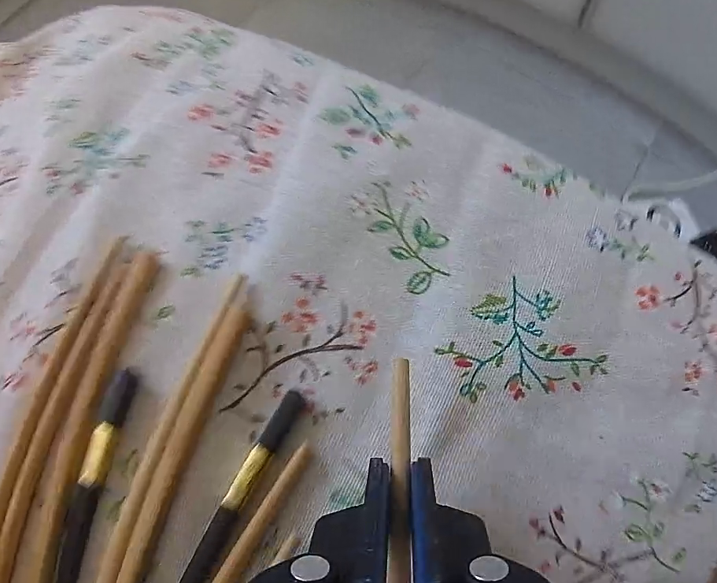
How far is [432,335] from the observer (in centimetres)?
15.9

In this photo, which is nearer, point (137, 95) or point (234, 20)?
point (137, 95)

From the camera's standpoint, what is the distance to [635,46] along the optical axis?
479 mm

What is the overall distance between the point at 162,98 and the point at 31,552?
204mm

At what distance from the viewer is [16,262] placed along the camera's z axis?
17.8cm

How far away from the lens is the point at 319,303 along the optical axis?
164mm

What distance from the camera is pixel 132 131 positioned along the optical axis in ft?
0.666

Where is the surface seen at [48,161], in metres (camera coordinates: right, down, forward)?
(-0.155, -0.070, 0.201)

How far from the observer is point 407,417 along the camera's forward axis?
13.3cm

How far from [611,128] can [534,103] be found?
4.25 inches

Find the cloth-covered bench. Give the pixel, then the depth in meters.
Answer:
[482, 220], 0.176 meters

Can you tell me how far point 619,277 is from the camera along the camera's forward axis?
16.5 centimetres

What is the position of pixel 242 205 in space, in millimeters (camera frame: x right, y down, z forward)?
(-44, -34, 182)

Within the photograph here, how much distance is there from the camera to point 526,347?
155mm

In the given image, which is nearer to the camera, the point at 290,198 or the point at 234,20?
the point at 290,198

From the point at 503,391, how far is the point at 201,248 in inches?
4.67

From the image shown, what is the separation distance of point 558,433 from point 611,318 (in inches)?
1.89
